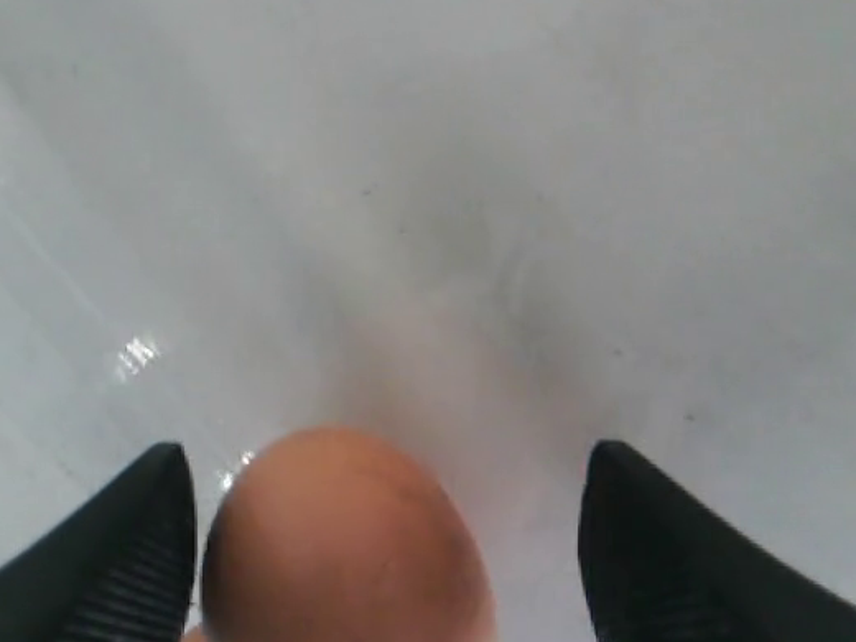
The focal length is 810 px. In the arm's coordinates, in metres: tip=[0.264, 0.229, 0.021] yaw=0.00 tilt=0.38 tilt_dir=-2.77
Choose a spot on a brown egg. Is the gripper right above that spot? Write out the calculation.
Brown egg: at (349, 603)
Spot straight below the gripper: (388, 501)
Offset right in the image ≈ 0.002 m
Offset up in the image ≈ 0.002 m
Image right, in the arm's axes = (cos(yaw), sin(yaw)) = (cos(0.00), sin(0.00)) = (1.000, 0.000)
Image up, in the arm's axes = (-sin(yaw), cos(yaw)) = (0.000, 1.000)
Move = offset right · image right + offset up · image up = 0.002 · (1.000, 0.000) + 0.002 · (0.000, 1.000) = (0.002, 0.002) m
Target = tip + move = (0.264, 0.229) + (0.002, 0.002) = (0.266, 0.231) m
Distance to move = √(0.002² + 0.002²) = 0.003 m
Lined up (within 0.02 m)? 0.003 < 0.02, so yes
